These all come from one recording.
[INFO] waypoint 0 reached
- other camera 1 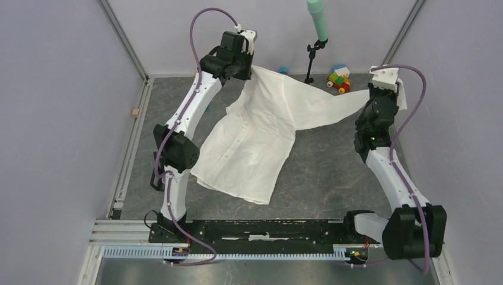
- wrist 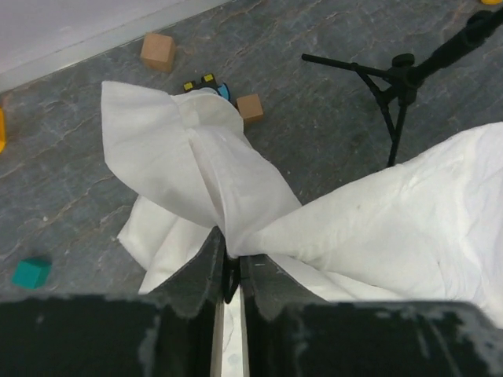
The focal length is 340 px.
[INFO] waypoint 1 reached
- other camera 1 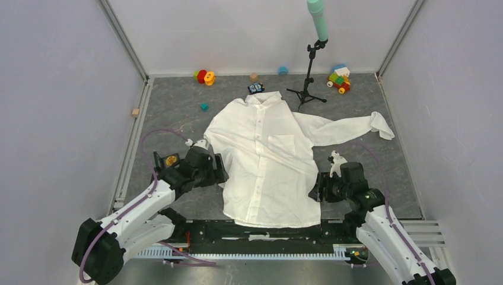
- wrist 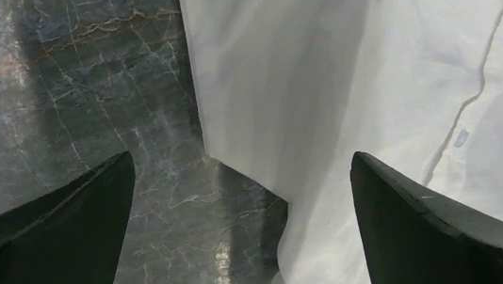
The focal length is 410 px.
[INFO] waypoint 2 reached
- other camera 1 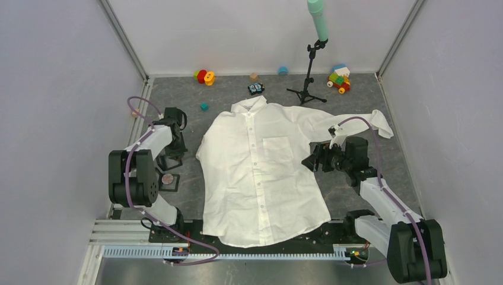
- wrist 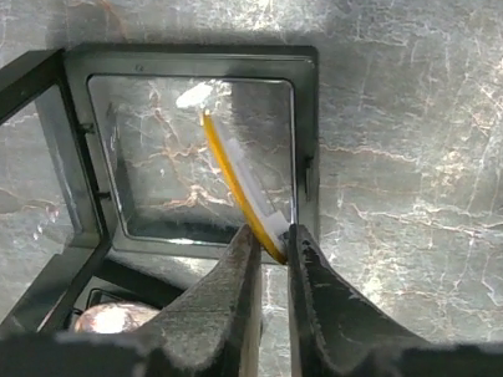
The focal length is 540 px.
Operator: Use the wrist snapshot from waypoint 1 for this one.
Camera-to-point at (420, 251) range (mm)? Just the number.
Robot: 92
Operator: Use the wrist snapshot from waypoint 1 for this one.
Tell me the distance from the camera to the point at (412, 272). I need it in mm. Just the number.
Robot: 97
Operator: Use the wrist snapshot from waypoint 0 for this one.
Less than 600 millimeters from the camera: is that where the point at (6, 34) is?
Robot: yes
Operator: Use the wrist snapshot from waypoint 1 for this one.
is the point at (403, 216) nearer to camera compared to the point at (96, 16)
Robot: yes
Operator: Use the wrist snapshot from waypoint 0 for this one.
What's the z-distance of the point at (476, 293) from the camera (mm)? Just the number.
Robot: 187
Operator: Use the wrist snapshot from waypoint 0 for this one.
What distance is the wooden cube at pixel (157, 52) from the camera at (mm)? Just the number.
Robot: 365
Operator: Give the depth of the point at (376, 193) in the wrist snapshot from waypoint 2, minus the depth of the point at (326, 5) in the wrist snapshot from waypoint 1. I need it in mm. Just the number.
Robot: -28
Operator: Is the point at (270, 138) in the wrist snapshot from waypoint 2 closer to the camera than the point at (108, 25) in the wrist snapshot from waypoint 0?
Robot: yes
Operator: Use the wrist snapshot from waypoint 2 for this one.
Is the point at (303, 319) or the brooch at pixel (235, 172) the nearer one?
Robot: point at (303, 319)
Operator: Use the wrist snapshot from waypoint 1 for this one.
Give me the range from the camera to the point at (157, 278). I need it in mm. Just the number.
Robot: 213
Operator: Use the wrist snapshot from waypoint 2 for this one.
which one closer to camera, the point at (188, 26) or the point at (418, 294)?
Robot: point at (188, 26)
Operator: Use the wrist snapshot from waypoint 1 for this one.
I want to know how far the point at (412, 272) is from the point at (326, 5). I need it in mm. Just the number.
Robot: 131
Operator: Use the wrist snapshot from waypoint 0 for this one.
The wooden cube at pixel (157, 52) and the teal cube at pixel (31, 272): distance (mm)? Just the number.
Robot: 271
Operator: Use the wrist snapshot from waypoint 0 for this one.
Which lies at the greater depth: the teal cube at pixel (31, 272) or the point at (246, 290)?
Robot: teal cube at pixel (31, 272)
